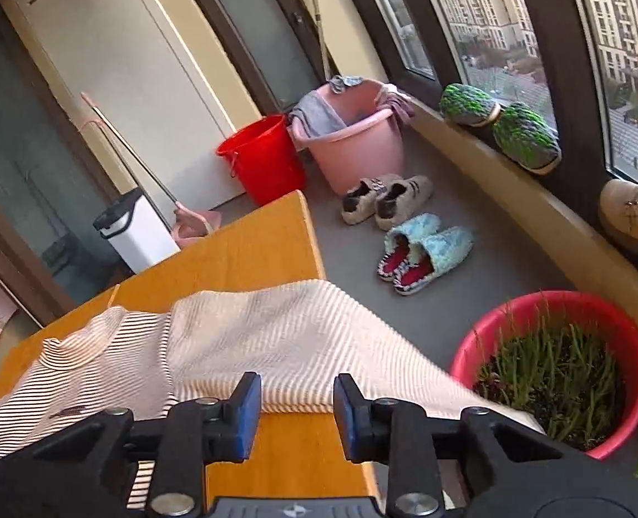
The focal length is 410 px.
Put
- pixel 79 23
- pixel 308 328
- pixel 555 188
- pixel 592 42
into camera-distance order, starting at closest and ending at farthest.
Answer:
pixel 308 328, pixel 592 42, pixel 555 188, pixel 79 23

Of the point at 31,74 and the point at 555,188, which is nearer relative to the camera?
the point at 555,188

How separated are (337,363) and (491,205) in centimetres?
101.4

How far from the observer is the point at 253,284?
0.34m

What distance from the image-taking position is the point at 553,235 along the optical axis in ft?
2.45

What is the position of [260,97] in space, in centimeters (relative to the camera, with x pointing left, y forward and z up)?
(27.5, 188.2, 78.8)

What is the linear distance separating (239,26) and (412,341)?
63.39 inches

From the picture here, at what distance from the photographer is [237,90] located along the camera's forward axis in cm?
184.6

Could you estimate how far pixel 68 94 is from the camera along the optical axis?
1.66 m

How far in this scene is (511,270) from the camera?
87.6 centimetres

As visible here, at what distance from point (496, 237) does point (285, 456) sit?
36.51 inches

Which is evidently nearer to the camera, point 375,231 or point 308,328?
point 308,328

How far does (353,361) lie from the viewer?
0.20m

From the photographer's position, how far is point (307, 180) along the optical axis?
6.071 ft

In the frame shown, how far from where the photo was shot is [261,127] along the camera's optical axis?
1.85 m

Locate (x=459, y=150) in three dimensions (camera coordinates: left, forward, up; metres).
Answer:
(-0.434, 1.195, 0.340)

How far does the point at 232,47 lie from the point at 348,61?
545mm

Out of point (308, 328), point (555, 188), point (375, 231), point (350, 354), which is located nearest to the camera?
point (350, 354)

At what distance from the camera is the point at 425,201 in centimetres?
126.2

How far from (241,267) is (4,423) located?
0.29 metres

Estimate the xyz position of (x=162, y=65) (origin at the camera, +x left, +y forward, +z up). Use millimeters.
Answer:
(719, 1693, 925)

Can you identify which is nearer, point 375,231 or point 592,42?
point 592,42

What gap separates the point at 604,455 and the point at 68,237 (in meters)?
2.07
